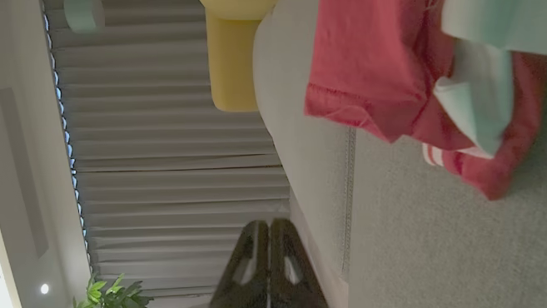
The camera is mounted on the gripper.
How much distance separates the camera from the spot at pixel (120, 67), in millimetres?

3593

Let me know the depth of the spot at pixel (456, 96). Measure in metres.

0.142

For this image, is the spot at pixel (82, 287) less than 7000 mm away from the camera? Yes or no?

Yes.

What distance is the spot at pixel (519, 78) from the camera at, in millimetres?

142

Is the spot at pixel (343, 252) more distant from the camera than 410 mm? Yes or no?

Yes.

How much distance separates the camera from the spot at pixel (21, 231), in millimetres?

3313

